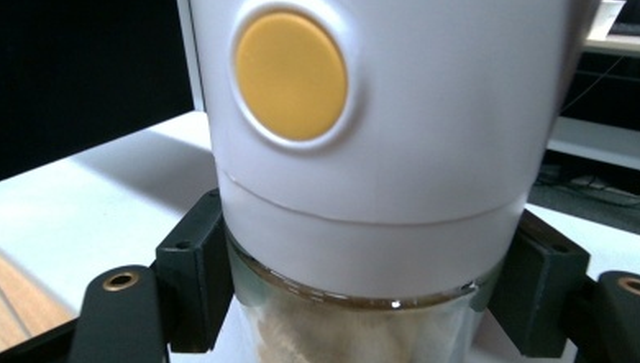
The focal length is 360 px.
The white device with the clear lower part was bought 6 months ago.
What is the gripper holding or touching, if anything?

The gripper is holding a container with a white upper part and a clear lower part.

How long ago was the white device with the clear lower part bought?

6 months ago

Could you estimate how far the jar at (x=366, y=191) is from the camera, in metres? No need to be exact. Leave out the unit.

0.05

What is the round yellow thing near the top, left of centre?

A yellow button

Distance of the point at (x=535, y=270) from the lens, in metres? No need to be exact. Leave out the unit.

0.07

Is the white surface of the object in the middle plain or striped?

Plain

